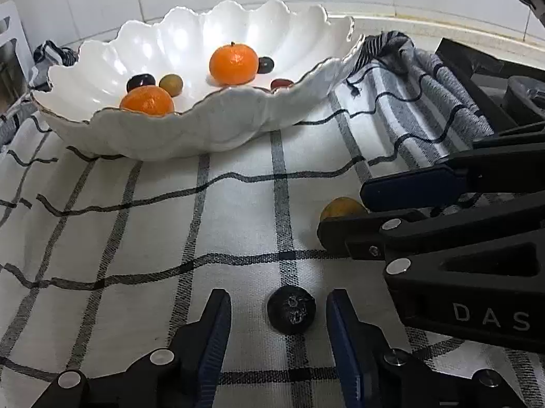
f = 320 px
Would the dark blueberry go between two walls 0.4 in apart?
no
For this photo, is the dark blueberry or the black stove closer to the camera? Answer in a sentence.
Checking the dark blueberry against the black stove, the one with less depth is the dark blueberry.
How far is the dark blueberry near (x=291, y=309) to the black stove near (x=515, y=86)? Answer in a sentence.
The distance separating the dark blueberry and the black stove is roughly 10.3 in.
please estimate depth for the checked cloth
Answer in a sentence.
Looking through the camera, the checked cloth is about 7.2 in away.
